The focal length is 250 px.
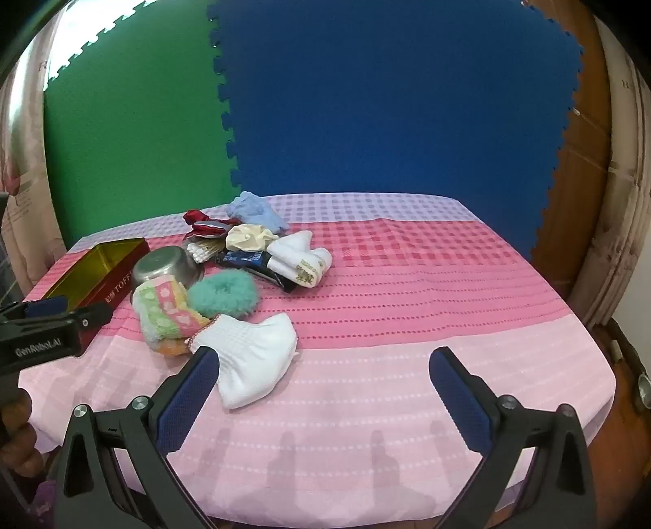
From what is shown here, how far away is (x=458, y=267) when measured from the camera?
33.9cm

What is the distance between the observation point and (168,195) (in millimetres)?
591

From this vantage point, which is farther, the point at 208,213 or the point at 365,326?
the point at 208,213

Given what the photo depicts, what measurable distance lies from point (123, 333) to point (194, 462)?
22.6 cm

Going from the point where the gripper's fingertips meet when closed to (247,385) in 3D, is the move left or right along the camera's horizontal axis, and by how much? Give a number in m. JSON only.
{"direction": "left", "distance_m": 0.061}

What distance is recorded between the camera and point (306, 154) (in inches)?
21.97

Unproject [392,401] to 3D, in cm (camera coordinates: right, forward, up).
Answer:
(5.9, 18.8, -10.3)

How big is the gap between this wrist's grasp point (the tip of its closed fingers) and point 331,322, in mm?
138

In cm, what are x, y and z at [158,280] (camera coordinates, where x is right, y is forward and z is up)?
(-18.6, 24.1, -0.2)

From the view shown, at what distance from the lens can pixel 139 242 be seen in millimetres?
353

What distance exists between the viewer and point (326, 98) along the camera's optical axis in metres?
0.48

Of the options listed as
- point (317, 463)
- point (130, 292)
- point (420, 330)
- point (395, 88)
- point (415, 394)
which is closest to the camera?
point (317, 463)

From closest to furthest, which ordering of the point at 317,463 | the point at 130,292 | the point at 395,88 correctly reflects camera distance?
the point at 317,463
the point at 130,292
the point at 395,88

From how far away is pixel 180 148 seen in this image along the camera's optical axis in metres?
0.52

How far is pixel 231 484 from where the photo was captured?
0.13 m

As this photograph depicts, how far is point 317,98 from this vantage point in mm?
475

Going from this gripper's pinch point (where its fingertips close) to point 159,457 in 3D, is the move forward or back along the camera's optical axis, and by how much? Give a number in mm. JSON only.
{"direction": "back", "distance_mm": 88}

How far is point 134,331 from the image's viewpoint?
10.51 inches

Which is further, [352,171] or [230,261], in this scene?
[352,171]

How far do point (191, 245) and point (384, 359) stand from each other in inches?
13.09

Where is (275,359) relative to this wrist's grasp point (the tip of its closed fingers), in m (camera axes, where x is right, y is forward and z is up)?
(-0.041, 0.075, -0.032)

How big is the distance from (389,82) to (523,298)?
0.54m

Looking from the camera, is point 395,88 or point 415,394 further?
point 395,88

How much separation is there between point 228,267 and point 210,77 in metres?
0.51

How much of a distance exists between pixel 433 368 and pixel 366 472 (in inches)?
4.24

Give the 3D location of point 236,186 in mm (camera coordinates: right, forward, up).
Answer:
(-225, 599, 243)

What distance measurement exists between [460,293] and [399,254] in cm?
11.4
